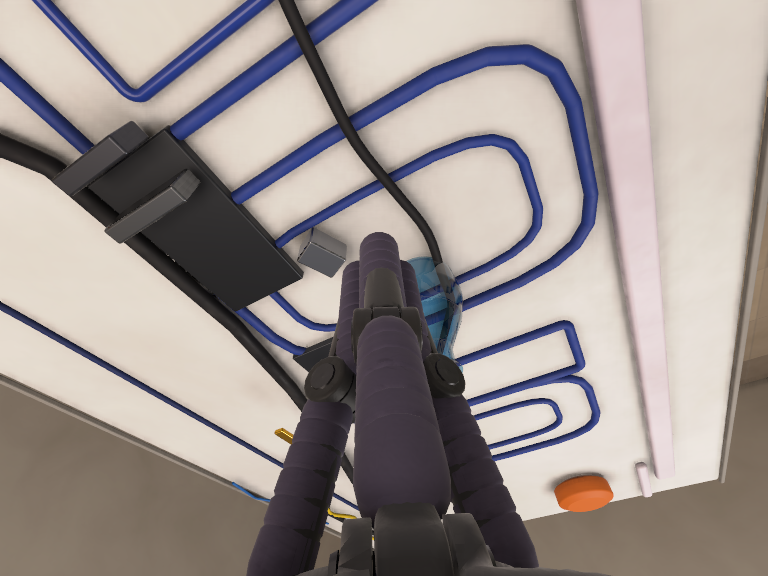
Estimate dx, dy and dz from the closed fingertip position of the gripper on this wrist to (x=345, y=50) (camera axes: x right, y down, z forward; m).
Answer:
(-0.033, -0.213, 0.203)

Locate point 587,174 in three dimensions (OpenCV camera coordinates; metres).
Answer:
(0.227, -0.127, 0.410)

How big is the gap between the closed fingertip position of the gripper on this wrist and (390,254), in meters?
0.015

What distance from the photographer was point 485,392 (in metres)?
0.701

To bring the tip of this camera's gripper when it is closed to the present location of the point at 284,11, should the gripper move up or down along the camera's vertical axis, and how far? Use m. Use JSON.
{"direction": "up", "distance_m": 0.222}

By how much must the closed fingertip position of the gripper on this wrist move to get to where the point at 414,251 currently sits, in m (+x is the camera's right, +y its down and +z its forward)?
(0.041, -0.045, 0.350)

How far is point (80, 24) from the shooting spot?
313mm

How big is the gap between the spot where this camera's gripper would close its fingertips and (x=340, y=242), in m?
0.339

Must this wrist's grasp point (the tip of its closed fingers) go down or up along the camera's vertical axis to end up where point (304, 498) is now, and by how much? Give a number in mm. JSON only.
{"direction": "down", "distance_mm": 49}

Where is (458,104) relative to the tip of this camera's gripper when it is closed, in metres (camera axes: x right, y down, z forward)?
(0.076, -0.181, 0.236)

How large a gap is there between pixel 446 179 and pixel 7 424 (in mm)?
2211

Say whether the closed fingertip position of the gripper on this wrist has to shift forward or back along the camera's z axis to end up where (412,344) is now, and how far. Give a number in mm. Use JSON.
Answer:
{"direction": "back", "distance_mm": 56}

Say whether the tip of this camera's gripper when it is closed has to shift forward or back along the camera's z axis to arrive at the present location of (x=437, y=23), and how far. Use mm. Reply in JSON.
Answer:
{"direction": "forward", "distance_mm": 192}

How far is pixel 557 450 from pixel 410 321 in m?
0.963

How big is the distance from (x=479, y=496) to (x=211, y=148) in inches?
16.20

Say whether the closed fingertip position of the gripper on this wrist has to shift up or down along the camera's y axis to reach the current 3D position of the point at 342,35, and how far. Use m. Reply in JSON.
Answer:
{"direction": "up", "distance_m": 0.221}

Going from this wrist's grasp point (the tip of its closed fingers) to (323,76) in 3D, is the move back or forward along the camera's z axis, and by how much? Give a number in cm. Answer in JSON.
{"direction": "forward", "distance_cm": 19.8}

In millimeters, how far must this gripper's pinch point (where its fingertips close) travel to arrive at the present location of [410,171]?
299

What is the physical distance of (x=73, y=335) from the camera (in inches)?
21.87

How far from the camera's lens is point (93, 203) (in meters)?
0.397
